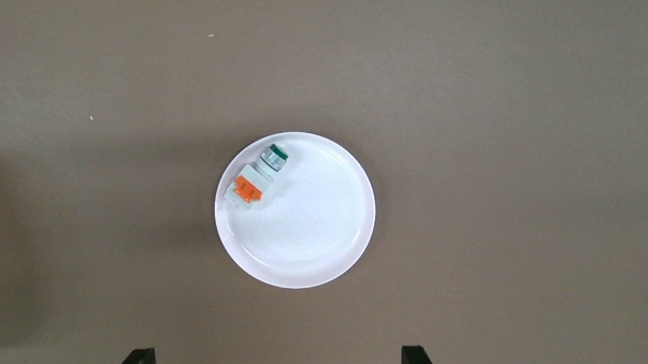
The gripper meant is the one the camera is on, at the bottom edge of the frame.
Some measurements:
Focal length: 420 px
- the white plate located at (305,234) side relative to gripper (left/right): Right
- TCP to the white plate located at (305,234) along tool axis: 33.5 cm
